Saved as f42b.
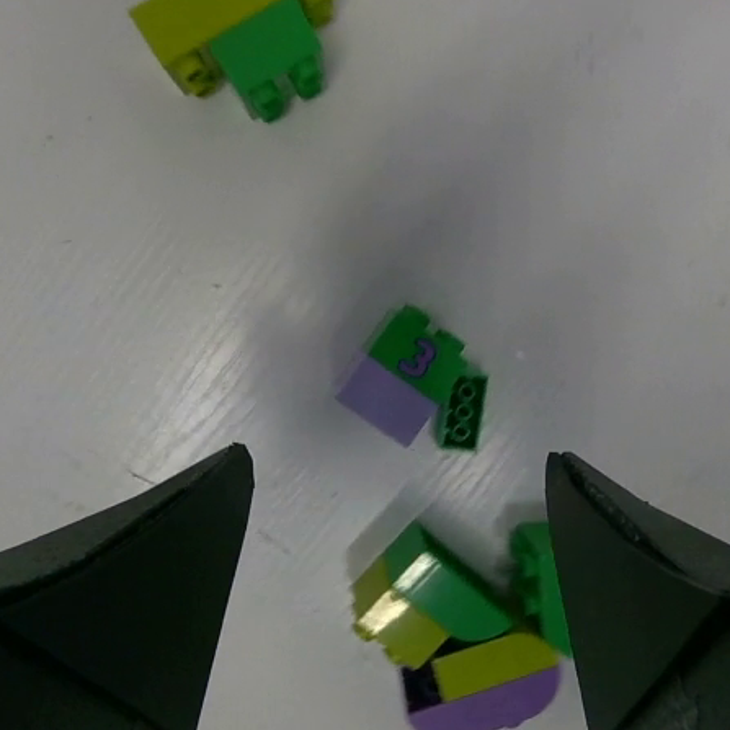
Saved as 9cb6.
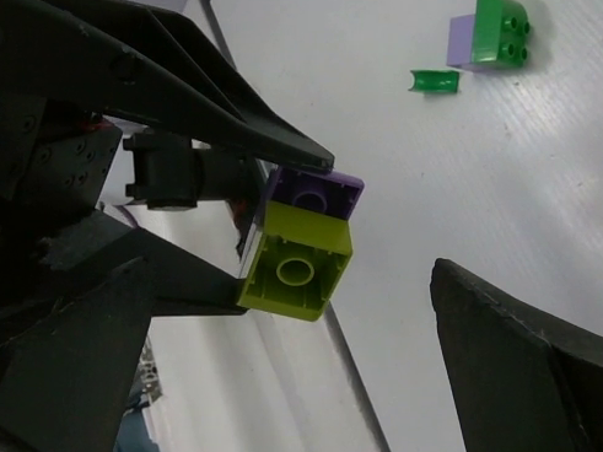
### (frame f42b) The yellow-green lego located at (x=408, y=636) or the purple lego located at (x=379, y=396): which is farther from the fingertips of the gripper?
The yellow-green lego.

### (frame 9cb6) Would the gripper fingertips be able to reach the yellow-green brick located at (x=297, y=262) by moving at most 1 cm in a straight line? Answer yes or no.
No.

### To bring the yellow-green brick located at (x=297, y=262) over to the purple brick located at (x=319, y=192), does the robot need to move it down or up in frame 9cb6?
Up.

